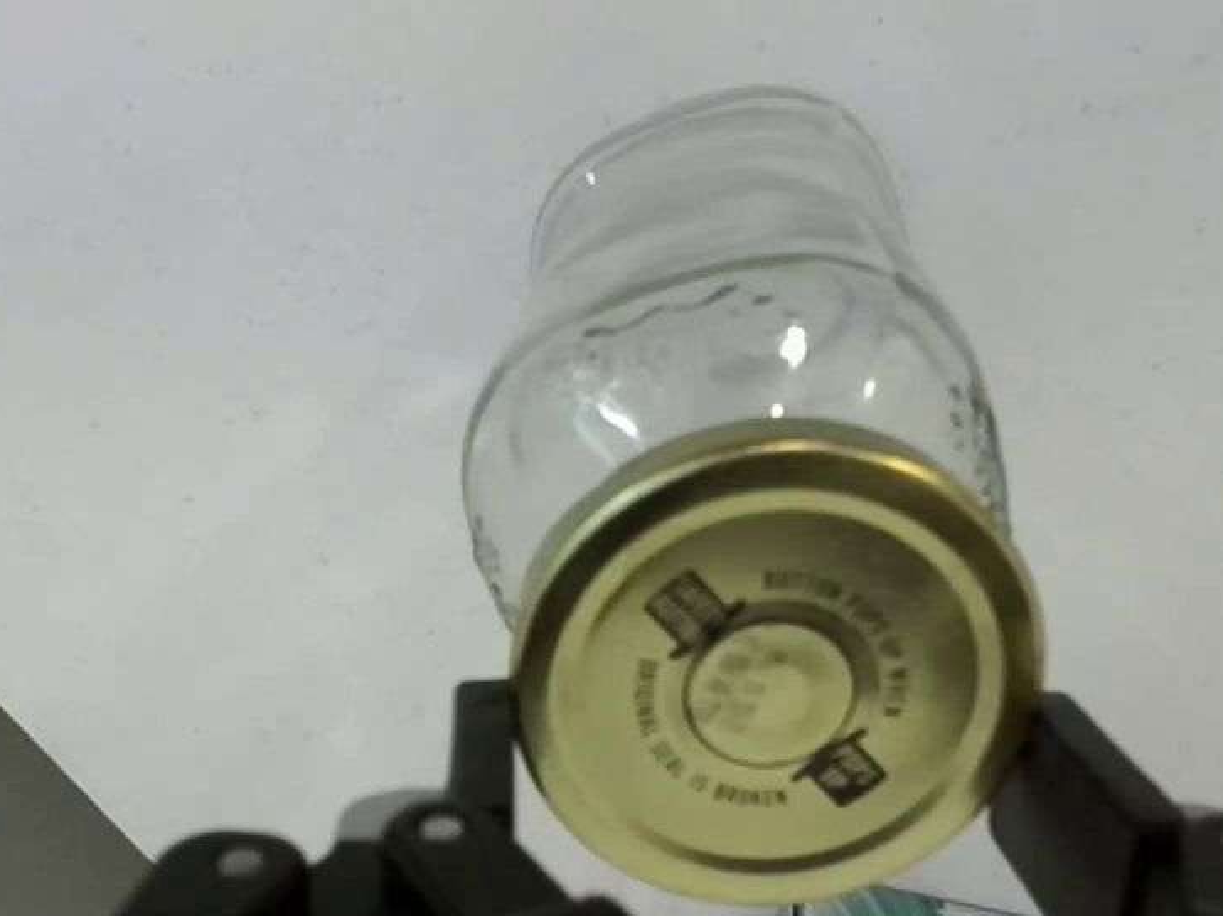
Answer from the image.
<question>Quick check: width of the gold lid in centimetres? Number only.</question>
<answer>6.4</answer>
